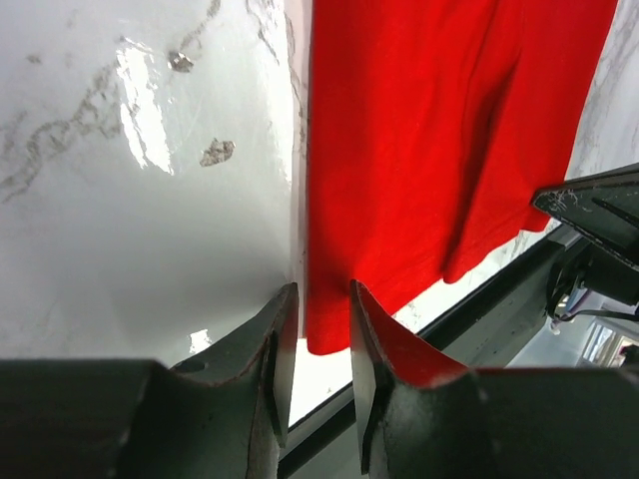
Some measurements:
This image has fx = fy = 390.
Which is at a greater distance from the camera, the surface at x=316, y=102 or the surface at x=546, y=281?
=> The surface at x=546, y=281
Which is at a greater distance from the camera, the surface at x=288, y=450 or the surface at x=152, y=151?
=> The surface at x=288, y=450
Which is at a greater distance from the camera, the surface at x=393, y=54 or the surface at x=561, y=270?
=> The surface at x=561, y=270
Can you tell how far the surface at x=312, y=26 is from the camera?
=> About 11.5 cm
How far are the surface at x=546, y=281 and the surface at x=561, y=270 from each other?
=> About 1.8 cm
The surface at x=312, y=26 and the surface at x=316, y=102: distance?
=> About 2.2 cm
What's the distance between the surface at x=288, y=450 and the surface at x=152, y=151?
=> About 16.7 cm
